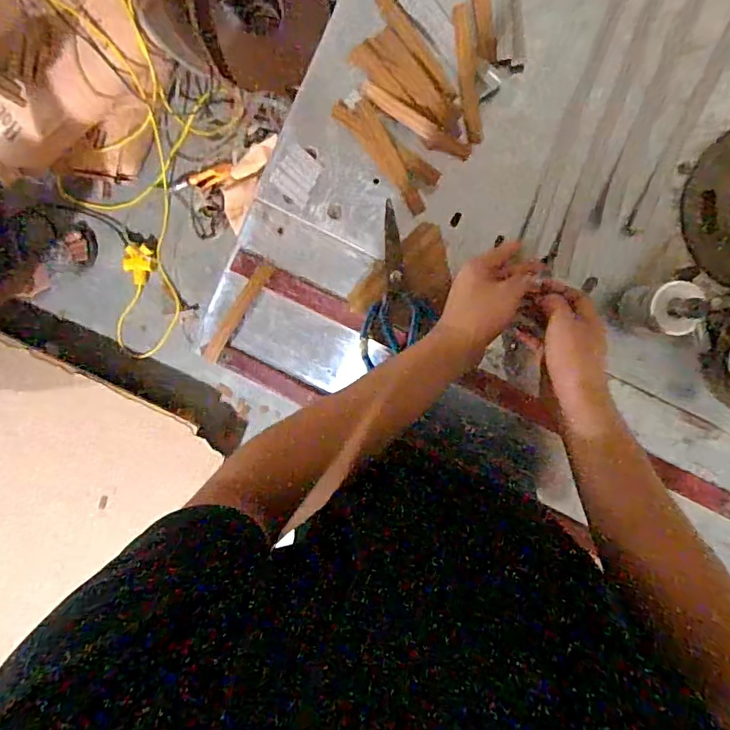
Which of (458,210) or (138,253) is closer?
(458,210)

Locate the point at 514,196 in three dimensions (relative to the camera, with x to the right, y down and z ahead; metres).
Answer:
(0.180, -0.202, 0.640)

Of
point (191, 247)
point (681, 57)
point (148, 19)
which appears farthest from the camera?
point (191, 247)

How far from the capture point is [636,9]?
599mm

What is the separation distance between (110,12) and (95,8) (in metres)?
0.034

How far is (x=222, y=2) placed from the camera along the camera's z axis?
52.56 inches

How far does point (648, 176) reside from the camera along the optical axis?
2.027 feet

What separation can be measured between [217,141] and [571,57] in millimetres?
1136

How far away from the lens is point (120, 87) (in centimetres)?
135.1

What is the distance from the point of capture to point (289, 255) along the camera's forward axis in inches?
26.81

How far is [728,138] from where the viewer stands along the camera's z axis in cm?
60.5

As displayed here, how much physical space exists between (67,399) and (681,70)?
157.5cm

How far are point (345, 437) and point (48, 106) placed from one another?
1355mm

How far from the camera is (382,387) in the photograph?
0.506 metres

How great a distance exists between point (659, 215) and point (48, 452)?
1.597m

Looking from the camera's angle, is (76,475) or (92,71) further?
(76,475)

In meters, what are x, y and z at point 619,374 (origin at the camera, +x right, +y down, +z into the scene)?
(0.315, 0.012, 0.660)

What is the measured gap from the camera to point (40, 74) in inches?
50.97

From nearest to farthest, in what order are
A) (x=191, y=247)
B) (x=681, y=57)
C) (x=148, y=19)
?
(x=681, y=57) → (x=148, y=19) → (x=191, y=247)

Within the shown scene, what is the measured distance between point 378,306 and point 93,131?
117.9cm

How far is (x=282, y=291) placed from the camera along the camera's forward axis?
2.266 feet

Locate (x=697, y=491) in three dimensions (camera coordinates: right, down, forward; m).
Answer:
(0.415, 0.157, 0.665)

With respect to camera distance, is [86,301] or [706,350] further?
[86,301]
